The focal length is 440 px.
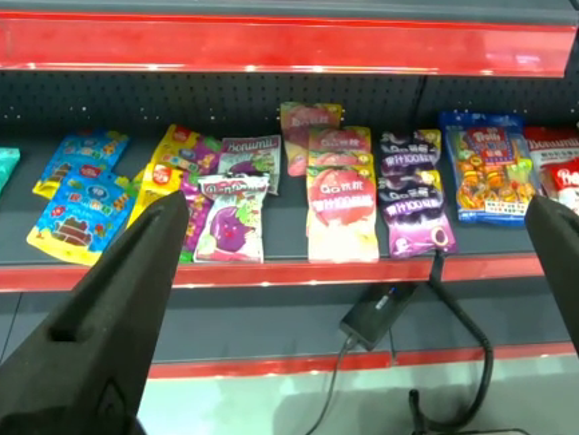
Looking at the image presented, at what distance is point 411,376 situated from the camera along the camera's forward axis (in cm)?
103.5

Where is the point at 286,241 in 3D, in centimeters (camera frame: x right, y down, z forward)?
(-0.2, 4.1, 70.6)

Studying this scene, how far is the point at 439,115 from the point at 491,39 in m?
0.49

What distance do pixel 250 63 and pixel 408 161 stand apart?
1.602 ft

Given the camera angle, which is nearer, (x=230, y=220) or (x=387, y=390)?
(x=230, y=220)

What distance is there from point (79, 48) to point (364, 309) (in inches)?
32.61

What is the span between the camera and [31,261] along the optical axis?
2.311 ft

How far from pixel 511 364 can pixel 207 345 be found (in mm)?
759

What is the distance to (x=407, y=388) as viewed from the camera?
102.4 cm

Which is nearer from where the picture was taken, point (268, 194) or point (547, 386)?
point (268, 194)

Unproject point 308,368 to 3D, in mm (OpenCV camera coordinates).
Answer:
(47, 359, 1021)

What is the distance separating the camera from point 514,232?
0.71 metres

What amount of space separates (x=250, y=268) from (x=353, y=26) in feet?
1.42

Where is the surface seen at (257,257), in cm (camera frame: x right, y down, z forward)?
(-4.7, 6.4, 68.2)

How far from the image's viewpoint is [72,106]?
81.1 cm

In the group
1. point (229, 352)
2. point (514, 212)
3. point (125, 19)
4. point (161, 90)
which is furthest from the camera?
point (229, 352)

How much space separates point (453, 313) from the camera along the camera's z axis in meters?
1.06

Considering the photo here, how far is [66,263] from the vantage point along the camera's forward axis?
712 millimetres

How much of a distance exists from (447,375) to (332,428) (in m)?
0.31

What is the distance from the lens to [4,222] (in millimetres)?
736

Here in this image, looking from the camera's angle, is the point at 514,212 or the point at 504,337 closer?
the point at 514,212

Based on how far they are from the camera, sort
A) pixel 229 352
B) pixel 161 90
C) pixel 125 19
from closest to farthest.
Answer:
pixel 125 19, pixel 161 90, pixel 229 352

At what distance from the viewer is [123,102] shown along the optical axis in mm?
806
